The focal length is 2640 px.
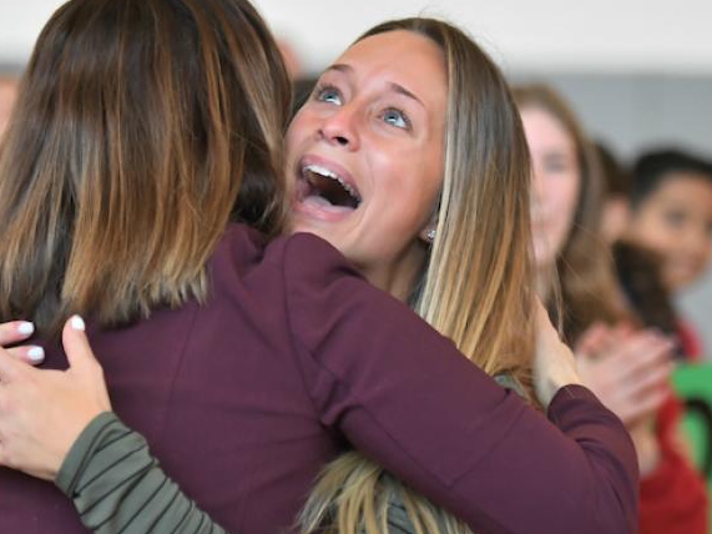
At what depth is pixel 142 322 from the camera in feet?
8.47

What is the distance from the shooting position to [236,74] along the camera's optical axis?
278 centimetres

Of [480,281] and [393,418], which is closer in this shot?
[393,418]

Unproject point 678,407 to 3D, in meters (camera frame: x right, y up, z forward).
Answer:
(0.71, -0.31, 5.76)

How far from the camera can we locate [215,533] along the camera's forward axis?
2472mm

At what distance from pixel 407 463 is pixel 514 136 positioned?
0.76 metres

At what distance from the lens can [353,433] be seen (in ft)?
8.38

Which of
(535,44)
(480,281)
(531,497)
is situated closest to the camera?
(531,497)

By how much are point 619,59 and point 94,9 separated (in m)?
6.15

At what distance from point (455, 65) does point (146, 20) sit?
22.7 inches

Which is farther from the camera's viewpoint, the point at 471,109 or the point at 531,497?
the point at 471,109

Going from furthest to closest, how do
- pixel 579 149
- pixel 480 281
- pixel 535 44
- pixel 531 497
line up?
pixel 535 44
pixel 579 149
pixel 480 281
pixel 531 497

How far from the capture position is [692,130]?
882 cm

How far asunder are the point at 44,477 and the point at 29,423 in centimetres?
6

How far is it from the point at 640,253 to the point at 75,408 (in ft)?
16.5

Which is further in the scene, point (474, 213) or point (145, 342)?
point (474, 213)

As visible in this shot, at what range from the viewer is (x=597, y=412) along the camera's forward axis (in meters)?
2.84

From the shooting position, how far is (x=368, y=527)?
8.71 ft

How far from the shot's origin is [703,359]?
8.39 m

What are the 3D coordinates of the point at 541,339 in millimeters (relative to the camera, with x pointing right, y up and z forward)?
(219, -86, 3112)

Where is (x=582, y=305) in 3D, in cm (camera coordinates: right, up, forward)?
(47, -8, 544)

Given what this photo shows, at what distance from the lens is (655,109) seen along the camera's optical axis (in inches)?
346

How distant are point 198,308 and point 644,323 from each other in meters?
4.35
